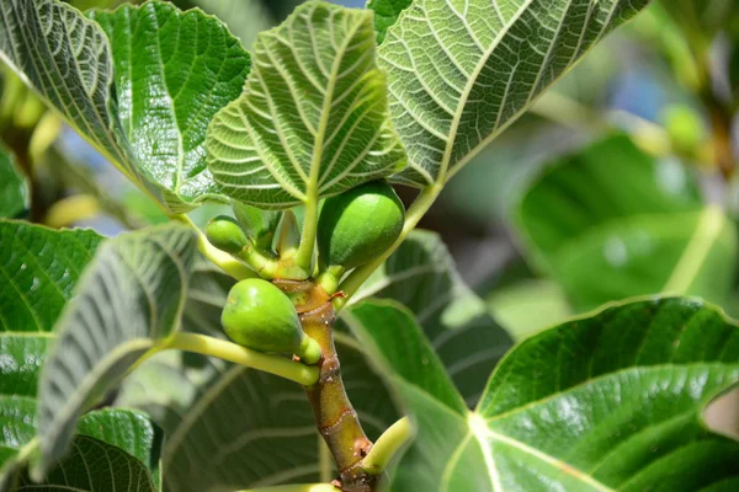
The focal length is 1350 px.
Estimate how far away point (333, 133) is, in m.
0.454
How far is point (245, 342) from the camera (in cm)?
44.4
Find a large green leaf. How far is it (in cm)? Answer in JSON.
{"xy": [112, 326], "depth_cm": 40.3}
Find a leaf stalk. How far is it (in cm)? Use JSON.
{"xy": [381, 260], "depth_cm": 47.7}
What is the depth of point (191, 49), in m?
0.497
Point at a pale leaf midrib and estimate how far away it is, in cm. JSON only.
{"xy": [327, 110], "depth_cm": 44.6}
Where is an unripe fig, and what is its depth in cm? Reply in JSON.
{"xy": [266, 320], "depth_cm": 43.5}
